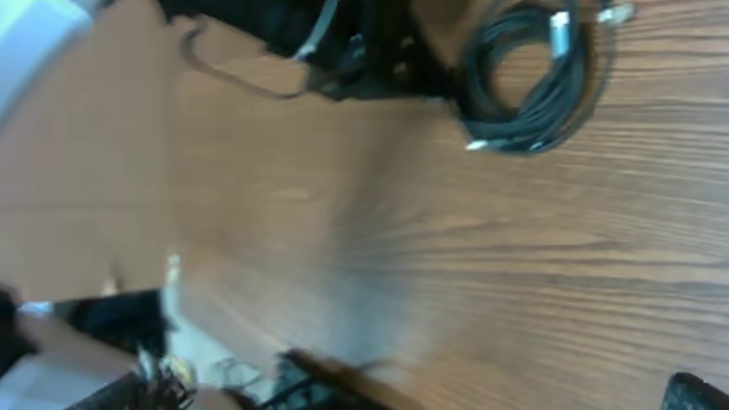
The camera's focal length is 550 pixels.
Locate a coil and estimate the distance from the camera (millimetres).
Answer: column 533, row 63, 394 mm
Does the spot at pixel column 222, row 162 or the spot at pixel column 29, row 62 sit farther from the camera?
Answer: the spot at pixel column 222, row 162
